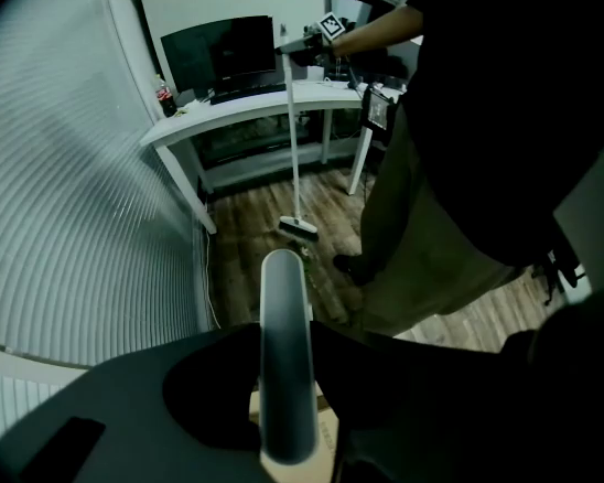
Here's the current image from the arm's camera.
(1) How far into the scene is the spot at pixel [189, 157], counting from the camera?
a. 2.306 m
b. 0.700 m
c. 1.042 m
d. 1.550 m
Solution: c
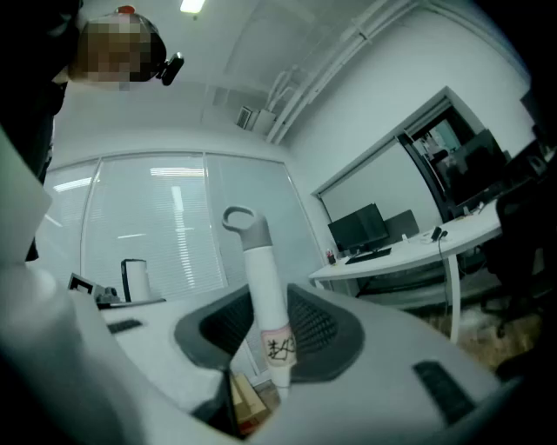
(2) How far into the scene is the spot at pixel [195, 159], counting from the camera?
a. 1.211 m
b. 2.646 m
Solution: a
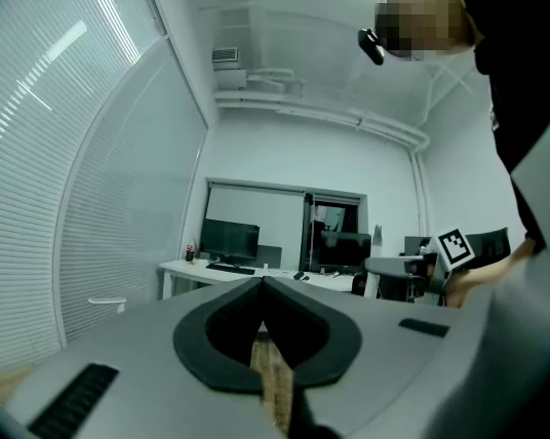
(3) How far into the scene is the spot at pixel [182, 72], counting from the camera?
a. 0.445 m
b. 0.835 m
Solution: b
